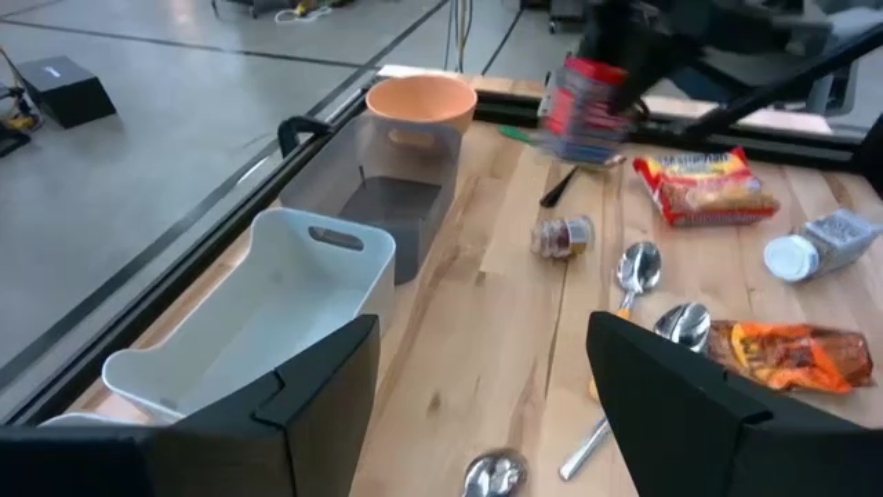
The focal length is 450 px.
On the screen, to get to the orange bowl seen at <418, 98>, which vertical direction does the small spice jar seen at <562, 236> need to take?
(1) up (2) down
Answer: 1
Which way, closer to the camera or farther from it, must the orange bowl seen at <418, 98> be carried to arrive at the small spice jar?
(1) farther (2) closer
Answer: 2
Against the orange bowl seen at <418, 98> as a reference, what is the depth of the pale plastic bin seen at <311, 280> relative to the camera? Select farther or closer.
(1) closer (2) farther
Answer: 1
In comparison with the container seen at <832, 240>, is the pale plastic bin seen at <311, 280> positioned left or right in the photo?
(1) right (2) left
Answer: 2
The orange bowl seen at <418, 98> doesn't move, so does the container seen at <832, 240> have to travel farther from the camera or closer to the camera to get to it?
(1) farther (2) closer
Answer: 1
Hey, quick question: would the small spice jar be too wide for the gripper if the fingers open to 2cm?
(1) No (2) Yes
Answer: 2
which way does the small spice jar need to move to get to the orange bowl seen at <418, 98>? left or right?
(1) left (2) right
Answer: 1
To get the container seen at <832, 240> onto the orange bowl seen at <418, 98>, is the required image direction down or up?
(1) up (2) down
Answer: 1
